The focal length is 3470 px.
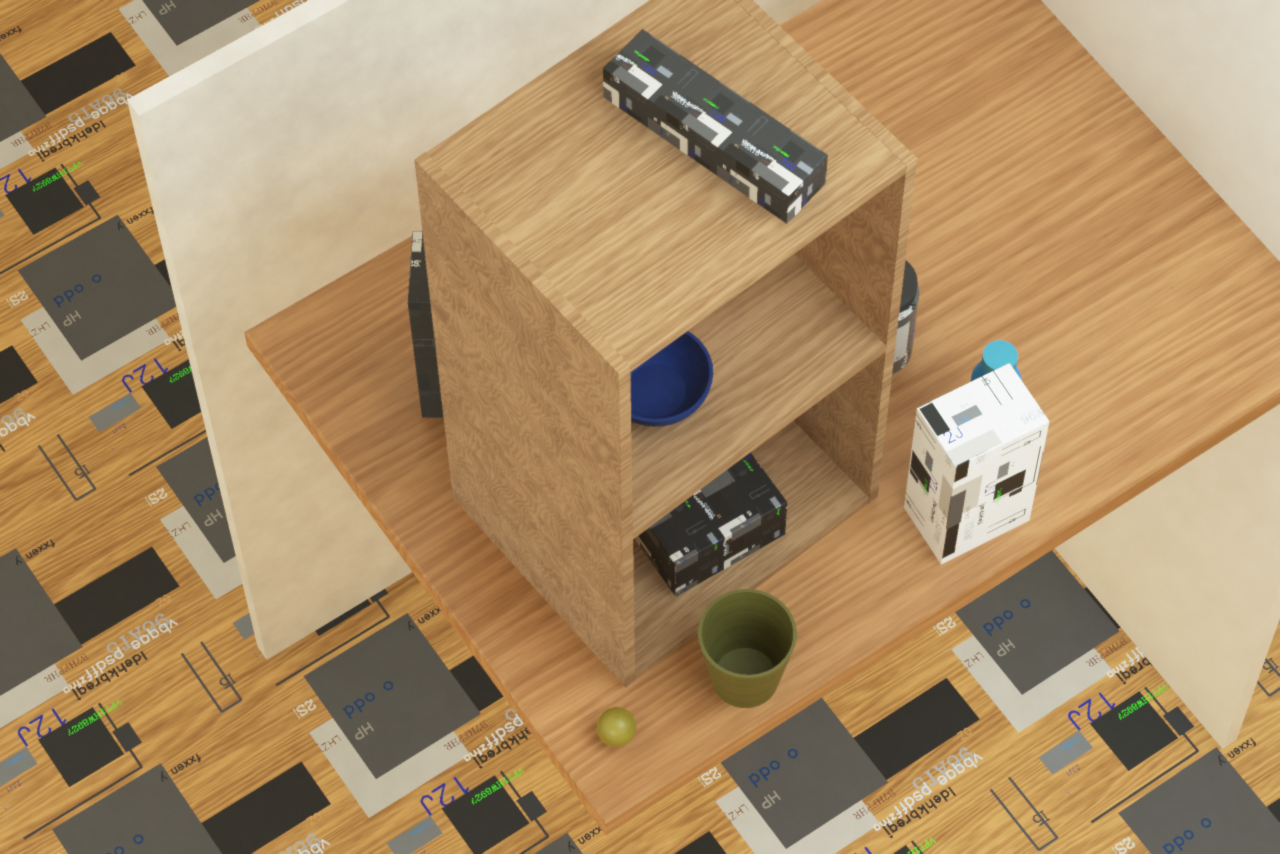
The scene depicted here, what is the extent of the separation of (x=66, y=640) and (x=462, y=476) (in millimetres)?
1124

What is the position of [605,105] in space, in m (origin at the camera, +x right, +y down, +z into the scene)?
(-0.026, -0.241, 2.606)

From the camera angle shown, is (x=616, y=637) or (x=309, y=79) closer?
(x=616, y=637)

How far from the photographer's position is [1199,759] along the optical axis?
3.90 metres

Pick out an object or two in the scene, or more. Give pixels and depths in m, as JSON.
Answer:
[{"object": "ball", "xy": [616, 727], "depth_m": 2.915}]

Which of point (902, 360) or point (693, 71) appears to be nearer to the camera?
point (693, 71)

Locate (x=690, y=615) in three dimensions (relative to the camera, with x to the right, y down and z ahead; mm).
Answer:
(43, 162, 2989)

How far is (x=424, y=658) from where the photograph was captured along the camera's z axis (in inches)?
155.96

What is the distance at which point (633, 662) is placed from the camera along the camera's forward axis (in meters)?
2.94

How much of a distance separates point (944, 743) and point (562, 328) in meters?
1.49

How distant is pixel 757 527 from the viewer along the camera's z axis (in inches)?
117.25

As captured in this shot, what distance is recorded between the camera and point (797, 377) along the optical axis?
279.7 cm

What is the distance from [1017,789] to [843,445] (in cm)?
97.6

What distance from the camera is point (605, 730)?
2.92 metres

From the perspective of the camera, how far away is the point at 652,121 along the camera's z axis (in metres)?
2.58

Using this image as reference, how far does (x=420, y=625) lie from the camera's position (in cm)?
398.2

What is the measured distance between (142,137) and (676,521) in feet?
1.89

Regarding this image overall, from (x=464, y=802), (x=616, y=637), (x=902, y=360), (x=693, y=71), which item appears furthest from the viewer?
(x=464, y=802)
